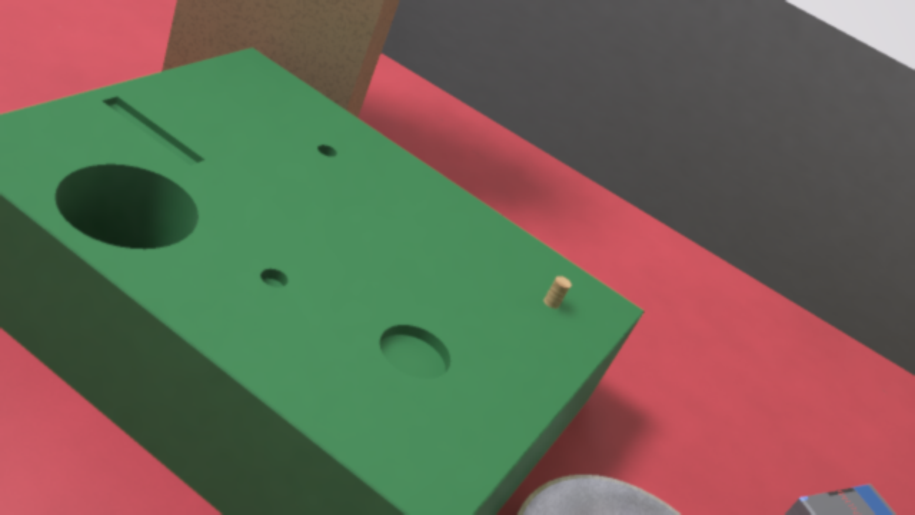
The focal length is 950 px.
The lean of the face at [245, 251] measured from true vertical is 90 degrees.
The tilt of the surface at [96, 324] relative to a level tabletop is 90 degrees.
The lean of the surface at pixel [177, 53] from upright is 0 degrees.
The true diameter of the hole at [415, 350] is 1 inch.
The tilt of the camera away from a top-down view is 57 degrees.
